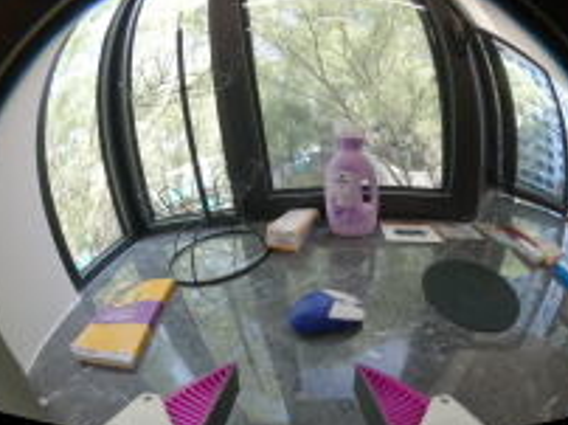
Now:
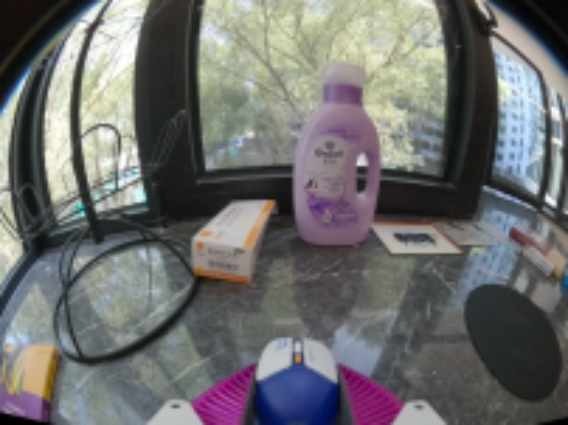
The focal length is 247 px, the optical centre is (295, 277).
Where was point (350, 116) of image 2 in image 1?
[353, 158]
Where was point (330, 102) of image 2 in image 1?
[341, 150]
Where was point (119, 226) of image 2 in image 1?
[216, 222]
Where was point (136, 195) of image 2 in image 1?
[226, 203]
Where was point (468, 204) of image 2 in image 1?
[465, 209]
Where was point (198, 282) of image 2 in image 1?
[268, 251]
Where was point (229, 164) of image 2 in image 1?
[290, 184]
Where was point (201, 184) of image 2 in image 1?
[271, 198]
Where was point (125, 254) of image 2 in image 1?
[219, 239]
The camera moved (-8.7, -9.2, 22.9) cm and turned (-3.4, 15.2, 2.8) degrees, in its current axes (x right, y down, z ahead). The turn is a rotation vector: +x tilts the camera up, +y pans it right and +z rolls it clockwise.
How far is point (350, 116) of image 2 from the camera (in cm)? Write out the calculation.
Same point in image 1: (353, 158)
Lens distortion: too large to triangulate
Depth: about 25.7 cm
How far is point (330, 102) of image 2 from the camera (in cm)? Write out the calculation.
Same point in image 1: (341, 150)
Lens distortion: too large to triangulate
Depth: about 25.4 cm
